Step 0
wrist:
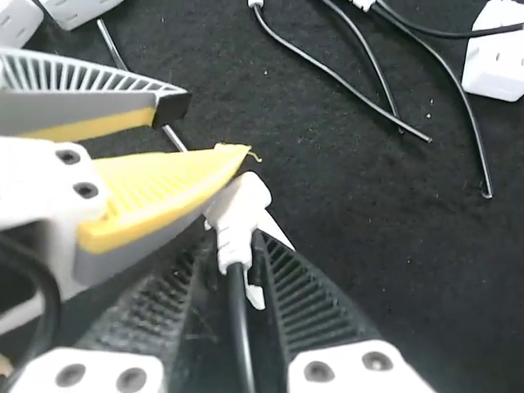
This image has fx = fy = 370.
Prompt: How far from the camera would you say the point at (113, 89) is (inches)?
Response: 4.7

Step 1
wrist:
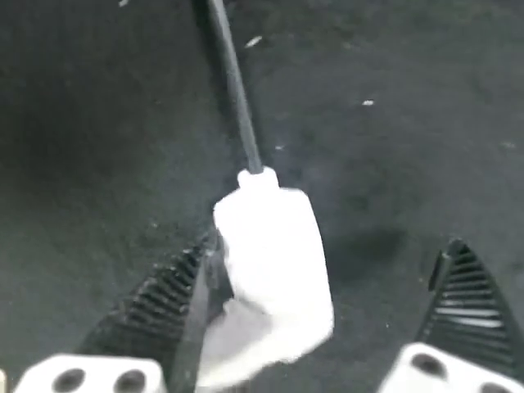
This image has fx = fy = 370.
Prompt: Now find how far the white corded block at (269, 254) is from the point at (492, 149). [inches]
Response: 3.0

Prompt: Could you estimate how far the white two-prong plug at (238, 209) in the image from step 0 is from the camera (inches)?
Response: 4.8

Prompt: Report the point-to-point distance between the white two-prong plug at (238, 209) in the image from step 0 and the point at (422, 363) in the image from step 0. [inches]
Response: 4.7

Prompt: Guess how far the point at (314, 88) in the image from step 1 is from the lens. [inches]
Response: 4.2

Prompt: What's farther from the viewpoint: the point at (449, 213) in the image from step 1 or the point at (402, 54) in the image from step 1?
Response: point at (449, 213) in the image from step 1

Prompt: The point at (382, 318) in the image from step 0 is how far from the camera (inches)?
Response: 6.9

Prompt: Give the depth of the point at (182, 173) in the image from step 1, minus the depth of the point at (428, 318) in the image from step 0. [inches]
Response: -2.2

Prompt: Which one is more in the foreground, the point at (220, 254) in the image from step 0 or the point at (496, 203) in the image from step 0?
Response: point at (220, 254) in the image from step 0

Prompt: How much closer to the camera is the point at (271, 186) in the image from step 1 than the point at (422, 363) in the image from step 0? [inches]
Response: 2.2

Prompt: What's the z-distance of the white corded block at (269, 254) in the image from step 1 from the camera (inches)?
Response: 4.3

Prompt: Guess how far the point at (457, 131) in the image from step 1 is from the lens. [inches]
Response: 4.4

